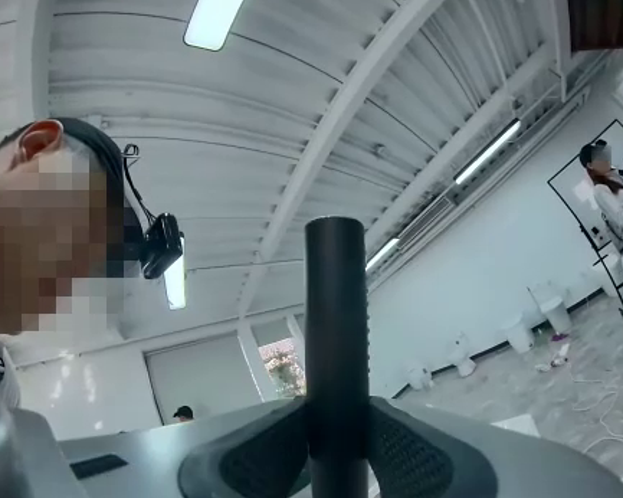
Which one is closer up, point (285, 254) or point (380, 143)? point (380, 143)
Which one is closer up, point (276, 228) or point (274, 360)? point (276, 228)
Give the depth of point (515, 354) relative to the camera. about 2.05 meters
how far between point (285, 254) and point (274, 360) about 1.89 meters
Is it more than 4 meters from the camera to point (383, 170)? no
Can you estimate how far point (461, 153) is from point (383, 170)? about 1.14 meters
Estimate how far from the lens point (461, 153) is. about 2.37 meters
